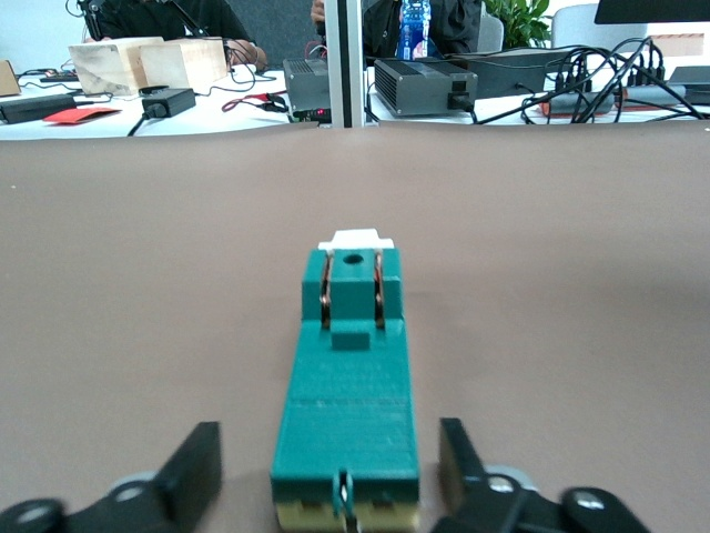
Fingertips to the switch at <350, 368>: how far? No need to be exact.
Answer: 3 cm
